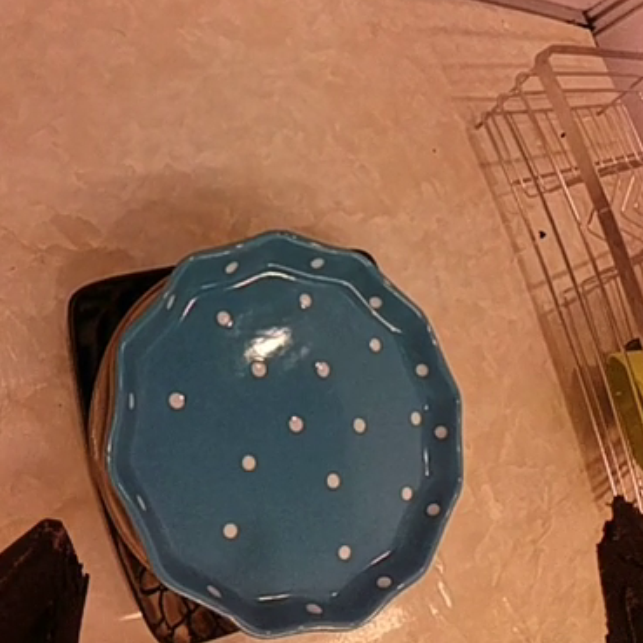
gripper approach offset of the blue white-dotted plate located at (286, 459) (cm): 14.9
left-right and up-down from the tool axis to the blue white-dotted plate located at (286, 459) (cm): 2.1 to the left / 12.7 down
